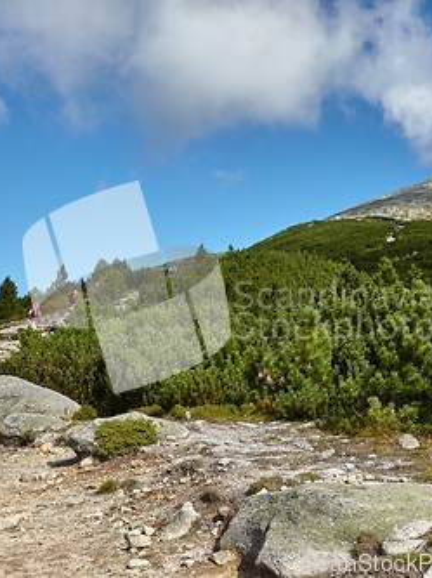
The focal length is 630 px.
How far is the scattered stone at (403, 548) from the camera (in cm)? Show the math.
Edges: (380, 547), (425, 545)
Actual size ≈ 34.5 cm
Apparent size = √((425 − 380)² + (547 − 545)²) = 45 px
Distance = focal length × actual size ÷ apparent size = 630 × 34.5 ÷ 45 = 483.0 cm
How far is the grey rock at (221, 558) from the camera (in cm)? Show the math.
Edges: (210, 560), (236, 554)
Actual size ≈ 23.4 cm
Apparent size = √((236 − 210)² + (560 − 554)²) = 27 px
Distance = focal length × actual size ÷ apparent size = 630 × 23.4 ÷ 27 = 546.0 cm
